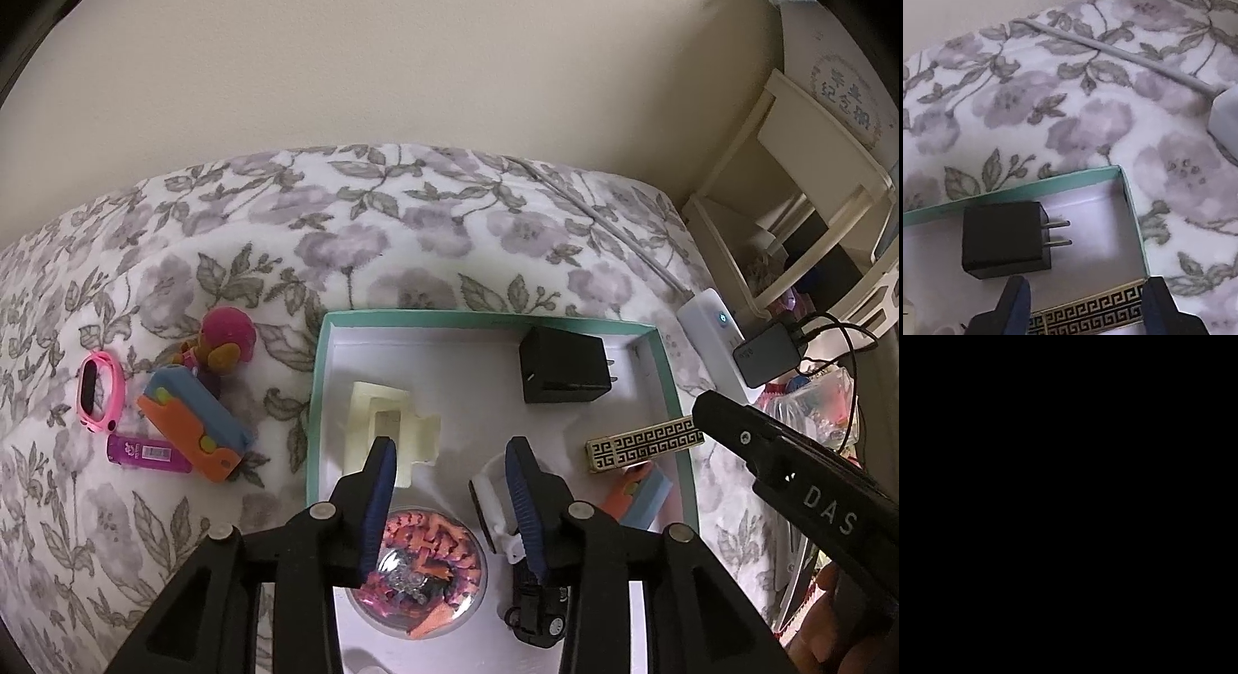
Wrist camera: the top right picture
Determine the distance from the black charger @ (1005, 240) to the gold-and-black patterned bar @ (1089, 316). Reply in plain English. -> Straight-line distance, the black charger @ (1005, 240) to the gold-and-black patterned bar @ (1089, 316): 2.7 inches.
Measured from the camera, is the black charger @ (1005, 240) farther than the gold-and-black patterned bar @ (1089, 316)? Reply YES or NO. -> YES
Point (1182, 301) is how far from the camera? Answer in a sentence. -> Along the camera's viewing axis, point (1182, 301) is 7.4 inches out.
Please tell me the depth of point (1212, 51) as seen from the camera. Answer in a sentence. -> Seen from the camera, point (1212, 51) lies at a depth of 11.1 inches.
How long would a straight line from point (920, 265) to point (1114, 236) be? Answer in a sentence. -> The straight-line distance between point (920, 265) and point (1114, 236) is 5.7 inches.
Estimate, in the real 3D scene, the distance from point (984, 228) to point (1212, 51). Tell me briefly. -> Straight-line distance, point (984, 228) to point (1212, 51): 9.5 inches.
